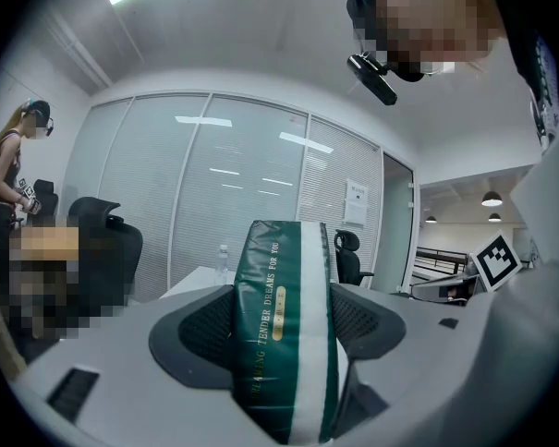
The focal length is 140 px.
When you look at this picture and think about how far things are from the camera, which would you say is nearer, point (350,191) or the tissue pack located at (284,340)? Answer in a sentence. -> It's the tissue pack located at (284,340).
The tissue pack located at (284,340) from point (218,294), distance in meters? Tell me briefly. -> Around 0.05 meters, point to point.
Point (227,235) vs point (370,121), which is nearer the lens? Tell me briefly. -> Point (227,235), it seems.
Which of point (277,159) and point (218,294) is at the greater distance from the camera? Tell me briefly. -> Probably point (277,159).
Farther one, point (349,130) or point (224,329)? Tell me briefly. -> Point (349,130), I'd say.
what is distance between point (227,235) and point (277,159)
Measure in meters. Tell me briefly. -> approx 0.84 meters
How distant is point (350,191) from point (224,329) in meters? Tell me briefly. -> Best guess: 1.64 meters.
